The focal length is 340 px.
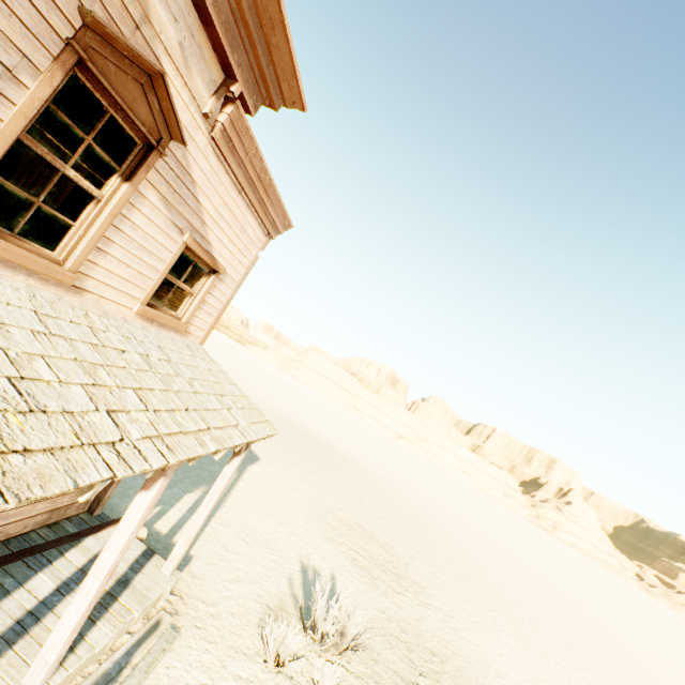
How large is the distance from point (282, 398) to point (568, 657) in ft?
110

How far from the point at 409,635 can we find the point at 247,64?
12479 millimetres

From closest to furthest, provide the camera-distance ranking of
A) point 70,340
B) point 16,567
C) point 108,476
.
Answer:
point 108,476, point 70,340, point 16,567

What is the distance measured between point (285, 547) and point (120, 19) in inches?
431

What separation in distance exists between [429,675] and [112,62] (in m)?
12.1

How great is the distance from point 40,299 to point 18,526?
3.82m

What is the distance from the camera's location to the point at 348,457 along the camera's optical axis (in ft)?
96.0

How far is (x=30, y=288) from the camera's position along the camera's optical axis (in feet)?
11.1

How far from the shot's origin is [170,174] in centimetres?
426

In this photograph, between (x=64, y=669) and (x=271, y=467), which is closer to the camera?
(x=64, y=669)

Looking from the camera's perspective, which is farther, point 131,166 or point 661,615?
point 661,615

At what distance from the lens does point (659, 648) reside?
26.5 m

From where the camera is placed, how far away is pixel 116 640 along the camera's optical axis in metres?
4.80

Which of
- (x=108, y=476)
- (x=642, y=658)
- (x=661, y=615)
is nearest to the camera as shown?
(x=108, y=476)

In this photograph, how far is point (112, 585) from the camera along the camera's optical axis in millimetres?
5078

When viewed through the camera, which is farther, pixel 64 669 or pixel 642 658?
pixel 642 658

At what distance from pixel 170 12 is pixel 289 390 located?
58.7m

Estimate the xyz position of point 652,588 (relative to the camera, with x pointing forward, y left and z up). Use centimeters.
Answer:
(7056, -6384, -5061)

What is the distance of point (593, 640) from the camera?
18.2 metres

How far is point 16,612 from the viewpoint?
4055mm

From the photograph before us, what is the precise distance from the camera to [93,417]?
2637mm

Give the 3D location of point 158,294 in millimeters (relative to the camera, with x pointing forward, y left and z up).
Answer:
(6883, 3689, 957)

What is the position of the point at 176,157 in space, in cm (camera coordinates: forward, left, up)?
(420, 204, 227)
